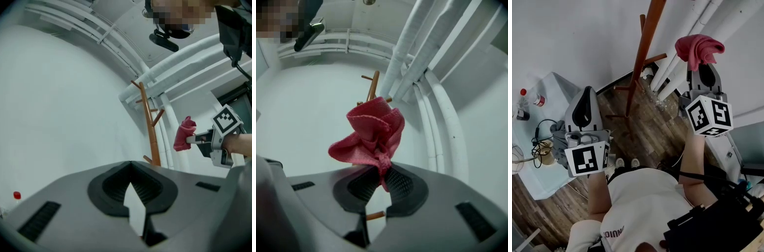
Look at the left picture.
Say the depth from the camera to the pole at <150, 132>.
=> about 33 centimetres
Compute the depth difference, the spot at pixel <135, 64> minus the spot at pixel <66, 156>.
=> about 87 centimetres
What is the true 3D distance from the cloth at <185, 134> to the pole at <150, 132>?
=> about 15 centimetres
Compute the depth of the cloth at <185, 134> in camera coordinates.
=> about 23 centimetres
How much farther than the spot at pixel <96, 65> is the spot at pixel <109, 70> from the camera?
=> about 21 centimetres
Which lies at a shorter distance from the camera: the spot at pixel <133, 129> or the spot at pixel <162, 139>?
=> the spot at pixel <162, 139>
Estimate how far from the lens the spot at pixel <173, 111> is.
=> about 73 centimetres
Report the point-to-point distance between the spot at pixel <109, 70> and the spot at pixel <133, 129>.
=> about 112 centimetres
